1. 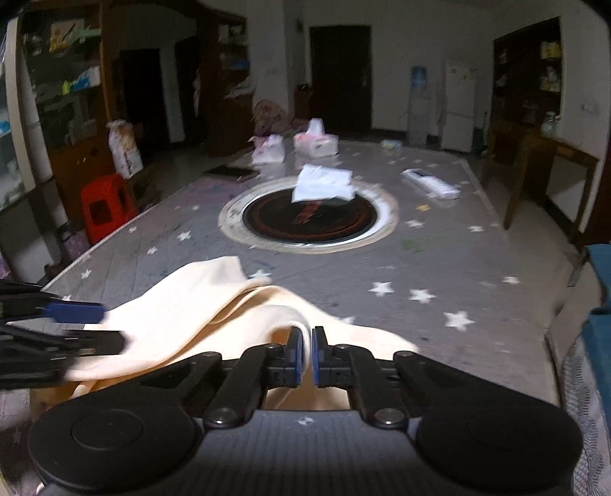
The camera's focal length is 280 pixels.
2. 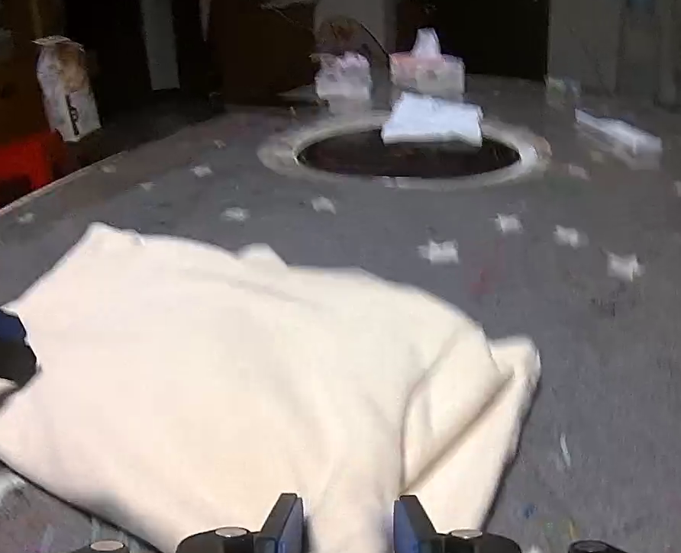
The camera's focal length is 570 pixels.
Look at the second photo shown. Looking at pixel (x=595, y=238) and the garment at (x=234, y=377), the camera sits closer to the garment at (x=234, y=377).
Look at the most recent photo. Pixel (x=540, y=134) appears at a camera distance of 0.66 m.
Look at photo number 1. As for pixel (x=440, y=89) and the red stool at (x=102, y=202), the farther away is pixel (x=440, y=89).
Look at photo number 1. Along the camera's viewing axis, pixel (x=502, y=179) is 2.73 m out.
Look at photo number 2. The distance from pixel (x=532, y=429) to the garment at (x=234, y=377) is 0.12 m.
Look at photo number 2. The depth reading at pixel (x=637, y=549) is 0.16 m.
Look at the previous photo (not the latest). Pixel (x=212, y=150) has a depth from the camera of 3.65 m.
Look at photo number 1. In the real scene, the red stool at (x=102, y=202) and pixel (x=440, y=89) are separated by 4.59 m, point to point.
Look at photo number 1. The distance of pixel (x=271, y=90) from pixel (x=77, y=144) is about 2.99 m.
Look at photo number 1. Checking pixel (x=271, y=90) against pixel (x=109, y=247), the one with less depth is pixel (x=109, y=247).
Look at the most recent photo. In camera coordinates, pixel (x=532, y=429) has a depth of 0.22 m.
